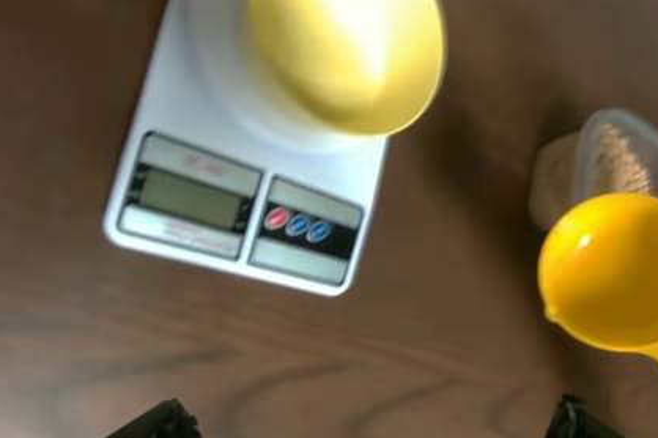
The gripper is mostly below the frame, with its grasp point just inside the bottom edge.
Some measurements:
The scale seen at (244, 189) is located 227 millimeters from the end effector's fingertips.
Measured from the fingertips, the scoop seen at (627, 273) is 170 millimeters away.
